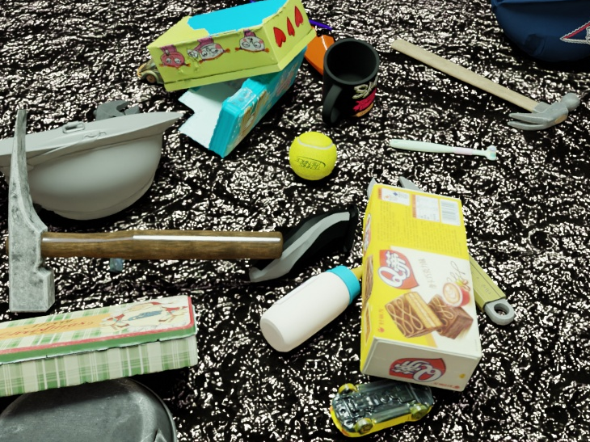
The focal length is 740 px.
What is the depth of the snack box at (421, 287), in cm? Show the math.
Endpoints: (423, 191), (423, 385)
Real size ≈ 21.1 cm
Size in the image = 385 - 191 = 194 px
Distance = focal length * real size / size in the image = 740 * 21.1 / 194 = 80.5 cm
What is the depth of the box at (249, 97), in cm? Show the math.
Endpoints: (303, 50), (209, 150)
Real size ≈ 20.5 cm
Size in the image = sqrt((303 - 209)^2 + (150 - 50)^2) = 137 px
Distance = focal length * real size / size in the image = 740 * 20.5 / 137 = 110.7 cm
